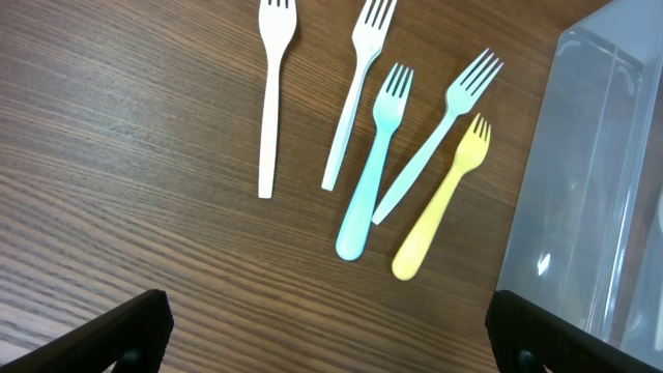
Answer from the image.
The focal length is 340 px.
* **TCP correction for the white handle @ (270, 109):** 1.8 inches left / 0.6 inches up
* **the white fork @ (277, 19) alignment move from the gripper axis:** 1.6 inches left / 2.9 inches up
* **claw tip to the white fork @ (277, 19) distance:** 8.7 inches
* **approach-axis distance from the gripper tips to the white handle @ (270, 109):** 7.0 inches
